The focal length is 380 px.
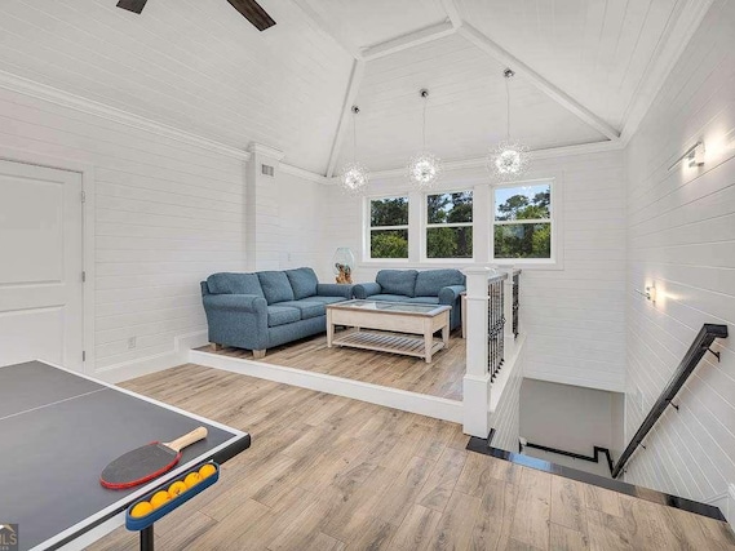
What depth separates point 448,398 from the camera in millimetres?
3056

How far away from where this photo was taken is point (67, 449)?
0.92 meters

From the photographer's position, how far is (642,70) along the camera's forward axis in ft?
11.1

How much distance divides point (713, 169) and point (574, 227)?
3.15 meters

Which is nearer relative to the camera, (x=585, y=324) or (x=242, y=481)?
(x=242, y=481)

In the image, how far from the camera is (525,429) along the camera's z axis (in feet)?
21.5

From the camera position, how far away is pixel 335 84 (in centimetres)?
525

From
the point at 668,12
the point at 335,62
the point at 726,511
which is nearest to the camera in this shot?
the point at 726,511

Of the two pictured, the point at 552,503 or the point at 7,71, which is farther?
the point at 7,71

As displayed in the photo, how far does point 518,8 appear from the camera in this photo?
10.5 feet

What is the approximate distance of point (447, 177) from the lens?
6134 mm

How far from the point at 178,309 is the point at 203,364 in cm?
74

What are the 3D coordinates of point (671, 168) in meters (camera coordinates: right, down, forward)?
(2.36, -0.84, 3.07)

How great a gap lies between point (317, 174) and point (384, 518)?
5810 millimetres

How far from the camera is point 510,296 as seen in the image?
4654mm

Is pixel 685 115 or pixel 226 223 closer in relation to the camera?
pixel 685 115

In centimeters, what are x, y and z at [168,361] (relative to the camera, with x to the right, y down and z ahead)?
(-231, 100, 428)

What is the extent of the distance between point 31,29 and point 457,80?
173 inches

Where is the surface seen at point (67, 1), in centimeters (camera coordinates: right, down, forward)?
(-232, -212, 282)

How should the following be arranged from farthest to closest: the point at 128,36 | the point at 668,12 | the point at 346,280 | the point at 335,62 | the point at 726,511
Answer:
the point at 346,280 > the point at 335,62 > the point at 128,36 > the point at 668,12 > the point at 726,511

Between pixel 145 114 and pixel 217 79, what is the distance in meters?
0.86

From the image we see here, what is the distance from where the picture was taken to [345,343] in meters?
4.58

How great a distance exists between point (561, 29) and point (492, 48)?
108cm
